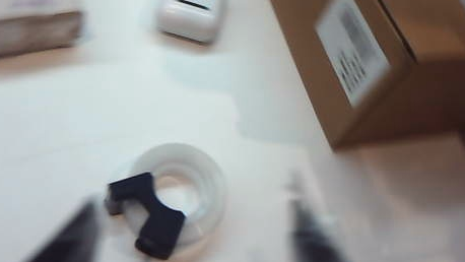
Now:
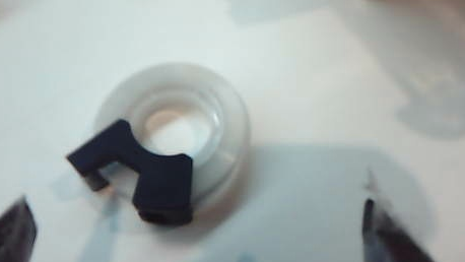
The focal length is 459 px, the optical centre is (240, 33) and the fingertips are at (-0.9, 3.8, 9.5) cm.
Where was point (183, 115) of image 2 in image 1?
[182, 185]
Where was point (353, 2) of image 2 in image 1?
[322, 151]
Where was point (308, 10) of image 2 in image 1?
[290, 144]
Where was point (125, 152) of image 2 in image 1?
[144, 195]
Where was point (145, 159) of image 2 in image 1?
[155, 206]
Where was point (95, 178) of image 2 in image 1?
[118, 206]
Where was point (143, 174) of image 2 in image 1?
[152, 215]
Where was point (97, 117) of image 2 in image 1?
[133, 164]
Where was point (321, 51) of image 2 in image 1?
[289, 177]
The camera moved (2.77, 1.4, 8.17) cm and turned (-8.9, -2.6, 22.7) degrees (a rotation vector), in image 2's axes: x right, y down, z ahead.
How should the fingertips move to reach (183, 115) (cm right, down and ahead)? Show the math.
Match in image 1: (182, 185)
Lens distortion: small
With the camera's turn undone = (182, 185) rotated by (8.9, 2.6, -22.7) degrees = (251, 117)
Disparity in x = 251 - 183 = 68 px
Pixels from centre = 251 - 240 = 11 px
Depth = (focal length × move right - pixels from centre × move ahead) / disparity = (459 × 2.77 - 11 × 8.17) / 68 = (1271.43 - 89.87) / 68 = 1181.56 / 68 = 17.4 cm
Right of the camera = (x - centre x) × depth / focal length = (183 - 240) × 17.4 / 459 = -2.2 cm
Down from the camera = (y - centre y) × depth / focal length = (115 - 33) × 17.4 / 459 = 3.1 cm
Offset = (right, down, depth) - fingertips = (-2.2, 3.1, 17.4) - (-0.9, 3.8, 9.5) = (-1.3, -0.7, 7.9) cm
Between the fingers? no
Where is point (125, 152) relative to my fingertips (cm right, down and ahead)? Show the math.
Match in image 1: (144, 195)
Lens distortion: small
With the camera's turn undone = (144, 195) rotated by (8.9, 2.6, -22.7) degrees = (222, 138)
Disparity in x = 222 - 125 = 97 px
Pixels from centre = 222 - 240 = -18 px
Depth = (focal length × move right - pixels from centre × move ahead) / disparity = (459 × 2.77 - (-18) × 8.17) / 97 = (1271.43 - (-147.06)) / 97 = 1418.49 / 97 = 14.6 cm
Right of the camera = (x - centre x) × depth / focal length = (125 - 240) × 14.6 / 459 = -3.7 cm
Down from the camera = (y - centre y) × depth / focal length = (152 - 33) × 14.6 / 459 = 3.8 cm
Offset = (right, down, depth) - fingertips = (-3.7, 3.8, 14.6) - (-0.9, 3.8, 9.5) = (-2.8, 0.0, 5.1) cm
Between the fingers? no
